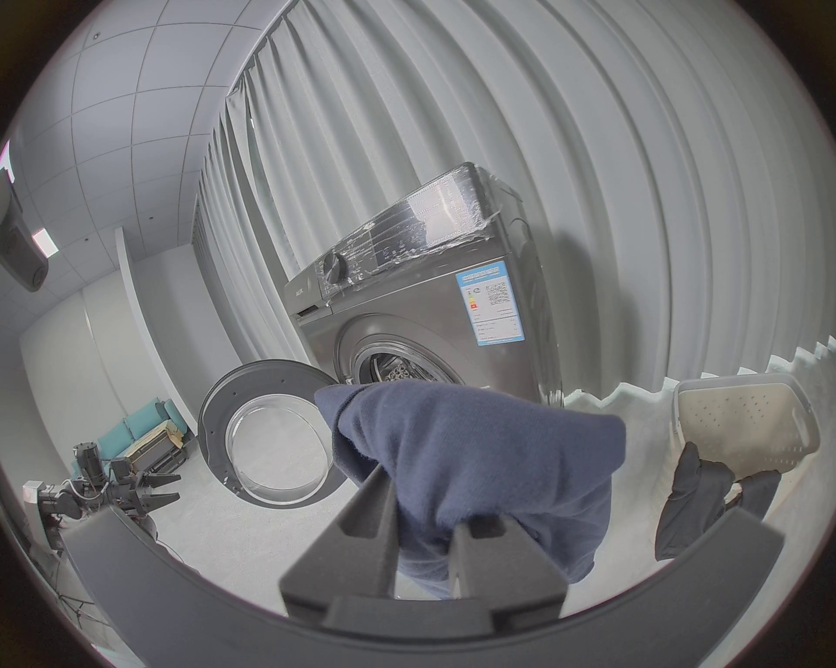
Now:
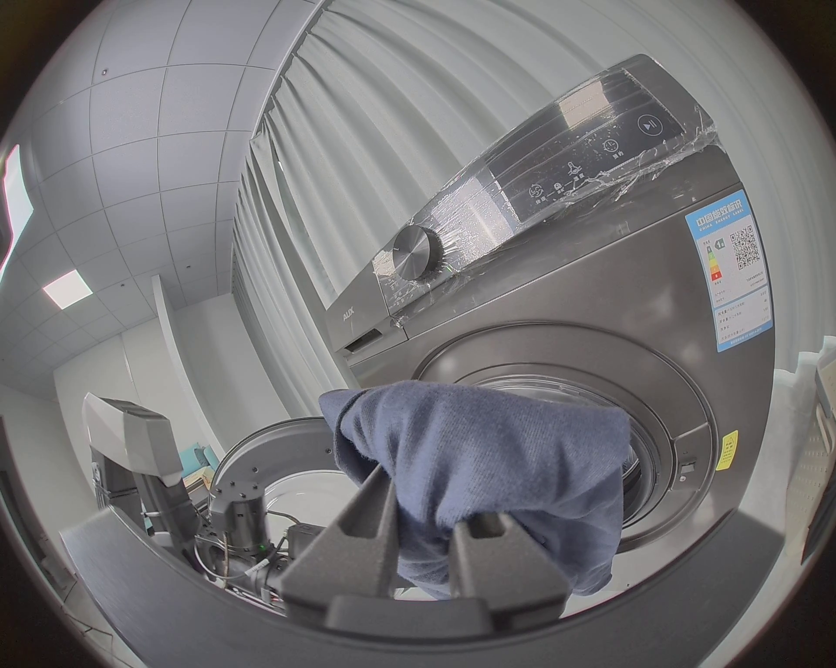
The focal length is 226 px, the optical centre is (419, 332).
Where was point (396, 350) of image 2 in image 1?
[326, 319]
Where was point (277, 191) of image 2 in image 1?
[247, 153]
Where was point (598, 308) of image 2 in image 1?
[416, 312]
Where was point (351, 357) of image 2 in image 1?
[301, 320]
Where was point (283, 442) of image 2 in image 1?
[254, 375]
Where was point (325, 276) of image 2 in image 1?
[285, 240]
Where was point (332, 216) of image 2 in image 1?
[297, 186]
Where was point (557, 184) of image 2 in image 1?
[396, 250]
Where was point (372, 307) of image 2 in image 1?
[313, 292]
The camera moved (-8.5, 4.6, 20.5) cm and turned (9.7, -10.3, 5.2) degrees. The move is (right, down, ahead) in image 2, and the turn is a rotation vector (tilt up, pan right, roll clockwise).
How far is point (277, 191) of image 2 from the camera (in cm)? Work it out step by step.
Same point in image 1: (247, 153)
Lens distortion: too large to triangulate
Estimated depth ≈ 124.0 cm
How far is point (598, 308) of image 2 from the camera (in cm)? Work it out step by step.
Same point in image 1: (416, 312)
Lens distortion: too large to triangulate
Estimated depth ≈ 15.3 cm
